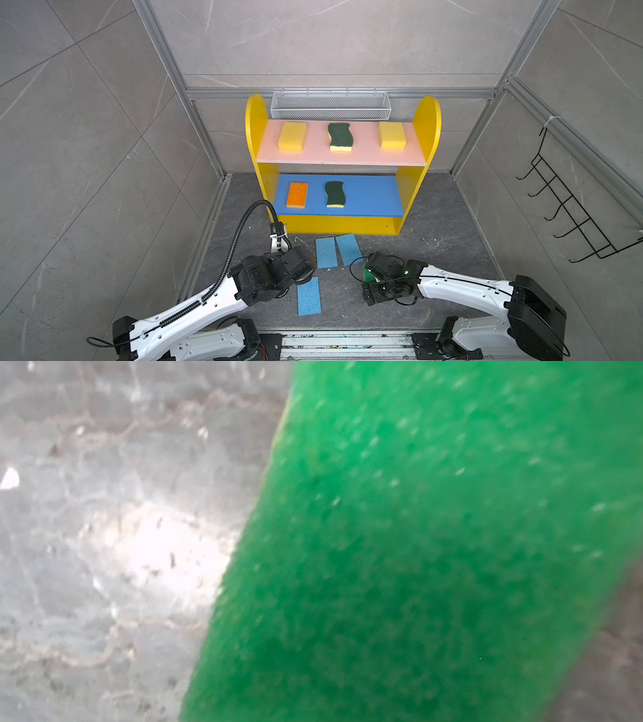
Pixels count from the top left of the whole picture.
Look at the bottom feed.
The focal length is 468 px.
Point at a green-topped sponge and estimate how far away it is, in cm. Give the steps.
Location: (477, 487)
Endpoints: (285, 415), (634, 558)
Size in pixels = sqrt((634 - 285)^2 + (558 - 415)^2) = 377 px
Physical size ≈ 7.9 cm
Distance from the camera = focal length * physical size / size in pixels = 468 * 7.9 / 377 = 9.8 cm
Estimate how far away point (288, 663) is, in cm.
11.5
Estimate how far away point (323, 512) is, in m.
0.10
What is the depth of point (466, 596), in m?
0.10
